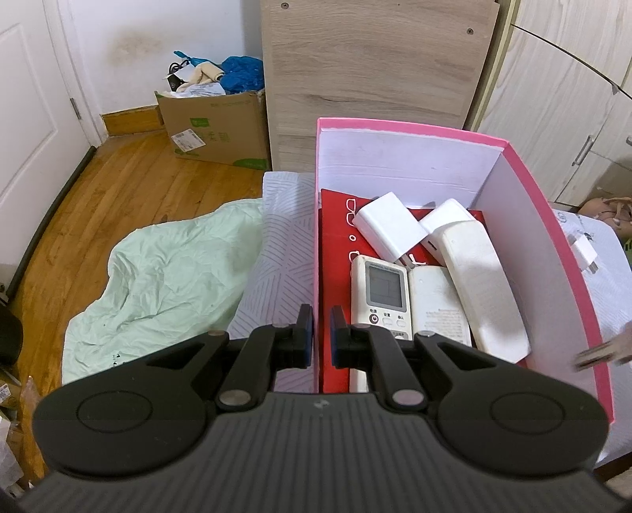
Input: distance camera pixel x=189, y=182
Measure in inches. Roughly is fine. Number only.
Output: 34
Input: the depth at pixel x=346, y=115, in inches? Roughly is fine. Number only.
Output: 24
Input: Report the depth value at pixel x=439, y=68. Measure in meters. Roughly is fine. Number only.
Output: 0.49
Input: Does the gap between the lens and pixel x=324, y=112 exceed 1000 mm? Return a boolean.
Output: False
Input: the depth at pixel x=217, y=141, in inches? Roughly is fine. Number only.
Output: 32
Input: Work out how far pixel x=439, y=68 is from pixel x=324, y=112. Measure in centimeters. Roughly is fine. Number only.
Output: 27
